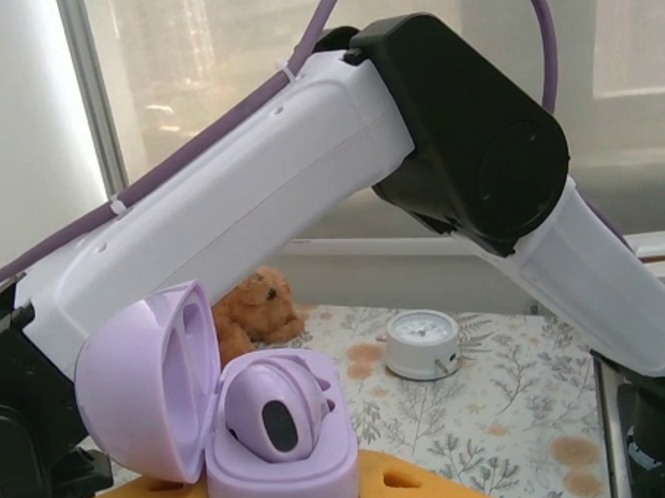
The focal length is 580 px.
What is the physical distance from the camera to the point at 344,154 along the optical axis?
25.2cm

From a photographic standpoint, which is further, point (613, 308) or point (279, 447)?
point (613, 308)

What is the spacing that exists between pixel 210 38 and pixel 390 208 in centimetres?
37.7

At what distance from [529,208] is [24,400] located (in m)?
0.238

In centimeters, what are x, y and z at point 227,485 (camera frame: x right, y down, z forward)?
(-1.3, 2.8, 6.7)

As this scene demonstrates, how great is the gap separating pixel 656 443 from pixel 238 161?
16.56 inches

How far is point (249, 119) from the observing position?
0.247 metres

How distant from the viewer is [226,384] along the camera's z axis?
84 millimetres

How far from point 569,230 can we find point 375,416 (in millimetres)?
342

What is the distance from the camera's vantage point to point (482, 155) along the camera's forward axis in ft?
0.870

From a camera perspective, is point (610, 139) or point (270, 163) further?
point (610, 139)

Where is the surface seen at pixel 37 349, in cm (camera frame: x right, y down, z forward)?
(-11.4, 3.9, 21.0)

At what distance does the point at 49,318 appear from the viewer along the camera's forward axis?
0.210 m

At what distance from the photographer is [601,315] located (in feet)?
1.185

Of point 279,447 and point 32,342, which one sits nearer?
point 279,447

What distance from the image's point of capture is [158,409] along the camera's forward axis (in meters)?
0.066

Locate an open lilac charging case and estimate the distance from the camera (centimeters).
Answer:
(279, 491), 6.6 centimeters

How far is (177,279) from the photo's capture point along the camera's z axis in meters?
0.235
